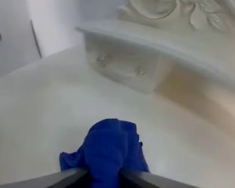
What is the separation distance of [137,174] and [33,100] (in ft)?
0.696

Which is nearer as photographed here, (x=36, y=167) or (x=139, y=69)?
(x=36, y=167)

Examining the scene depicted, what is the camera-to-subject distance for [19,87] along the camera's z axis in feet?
0.689

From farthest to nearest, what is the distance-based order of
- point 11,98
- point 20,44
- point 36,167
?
point 20,44, point 11,98, point 36,167

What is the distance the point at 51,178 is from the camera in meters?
0.064

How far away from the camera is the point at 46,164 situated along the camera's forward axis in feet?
0.364

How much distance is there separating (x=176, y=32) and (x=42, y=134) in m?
0.310

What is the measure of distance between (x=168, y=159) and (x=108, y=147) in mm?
93

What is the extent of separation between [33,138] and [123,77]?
18.5cm

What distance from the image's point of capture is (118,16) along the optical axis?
29.0 centimetres

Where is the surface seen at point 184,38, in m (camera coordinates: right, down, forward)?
(0.137, -0.115, 0.217)

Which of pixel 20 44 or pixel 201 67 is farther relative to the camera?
pixel 20 44

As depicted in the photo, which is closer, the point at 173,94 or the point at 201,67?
the point at 201,67

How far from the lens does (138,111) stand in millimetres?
191

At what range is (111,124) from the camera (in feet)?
0.367

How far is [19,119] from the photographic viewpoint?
153 millimetres

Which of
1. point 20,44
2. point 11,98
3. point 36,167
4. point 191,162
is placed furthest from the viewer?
point 20,44

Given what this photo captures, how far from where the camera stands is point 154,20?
24.0 centimetres

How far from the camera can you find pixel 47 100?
19.0 centimetres

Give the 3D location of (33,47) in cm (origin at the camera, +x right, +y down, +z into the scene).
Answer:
(-67.7, -40.6, 79.9)

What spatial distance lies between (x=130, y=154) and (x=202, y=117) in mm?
171

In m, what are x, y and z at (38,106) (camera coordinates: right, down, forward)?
(-0.141, 0.019, 0.178)

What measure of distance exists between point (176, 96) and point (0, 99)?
1.229 feet
